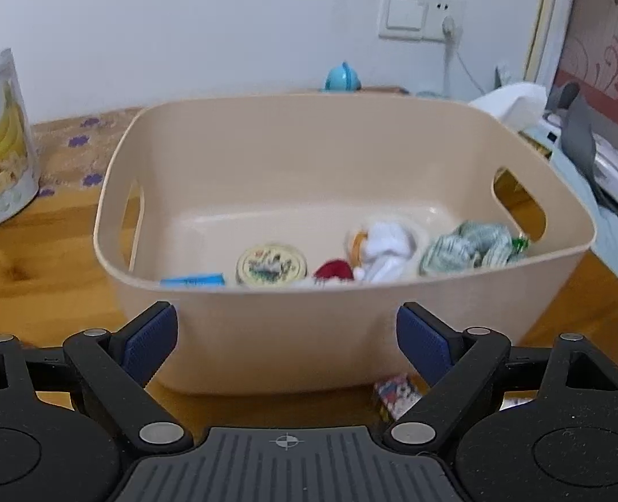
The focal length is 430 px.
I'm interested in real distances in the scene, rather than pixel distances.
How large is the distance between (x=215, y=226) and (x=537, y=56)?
2.595 ft

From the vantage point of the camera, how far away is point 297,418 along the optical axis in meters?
0.255

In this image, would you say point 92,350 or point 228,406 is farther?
point 228,406

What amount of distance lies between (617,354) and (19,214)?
1.925 feet

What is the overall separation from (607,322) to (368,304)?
0.946ft

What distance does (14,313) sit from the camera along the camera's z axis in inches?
11.01

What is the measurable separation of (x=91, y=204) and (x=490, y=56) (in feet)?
2.485

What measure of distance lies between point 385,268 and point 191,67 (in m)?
0.430

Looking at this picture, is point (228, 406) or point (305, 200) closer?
point (228, 406)

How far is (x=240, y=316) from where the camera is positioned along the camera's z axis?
7.28 inches

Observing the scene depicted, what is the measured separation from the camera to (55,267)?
321 mm

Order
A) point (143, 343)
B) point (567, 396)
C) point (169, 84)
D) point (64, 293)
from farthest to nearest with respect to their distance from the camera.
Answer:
point (169, 84), point (64, 293), point (143, 343), point (567, 396)

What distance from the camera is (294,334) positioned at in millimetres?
202

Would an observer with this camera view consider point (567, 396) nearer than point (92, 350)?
Yes

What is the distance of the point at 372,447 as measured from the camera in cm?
6.1

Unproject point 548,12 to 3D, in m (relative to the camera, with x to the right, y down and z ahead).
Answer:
(0.507, -0.473, 0.680)

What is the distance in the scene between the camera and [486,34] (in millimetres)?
695

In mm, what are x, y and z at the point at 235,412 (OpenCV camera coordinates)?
(-45, 102, 253)

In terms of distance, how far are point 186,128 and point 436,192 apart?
24.1cm

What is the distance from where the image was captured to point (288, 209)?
1.284 feet

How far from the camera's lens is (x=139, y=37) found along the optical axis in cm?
49.5

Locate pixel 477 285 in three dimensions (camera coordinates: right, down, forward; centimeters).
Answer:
(8.3, 1.8, 19.9)

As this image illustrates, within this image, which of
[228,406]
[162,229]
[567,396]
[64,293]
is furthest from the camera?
[162,229]
